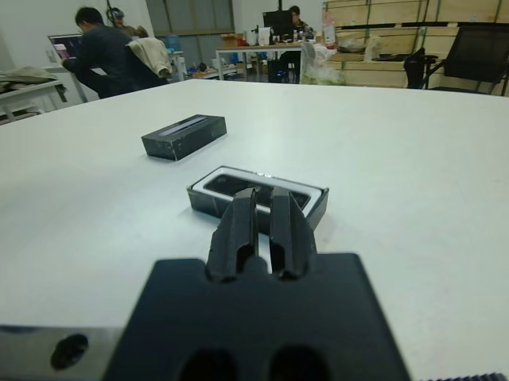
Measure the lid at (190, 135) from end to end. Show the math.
Physical span ~ 12.3 cm
Opposite edges: (146, 153), (225, 122)
Apparent span = sqrt((225 - 146)**2 + (153 - 122)**2) = 85 px
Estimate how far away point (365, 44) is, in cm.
246.6
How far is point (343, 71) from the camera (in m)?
2.352
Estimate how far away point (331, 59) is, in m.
2.431
